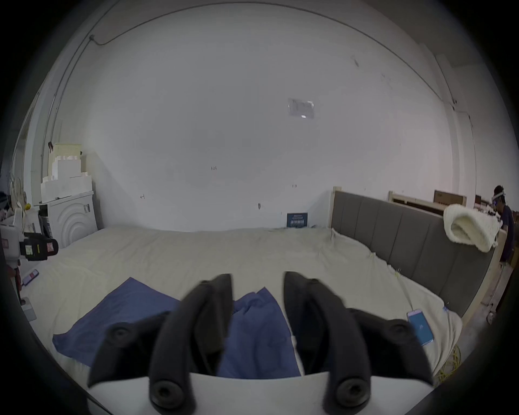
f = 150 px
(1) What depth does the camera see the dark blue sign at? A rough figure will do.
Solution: ~1210 mm
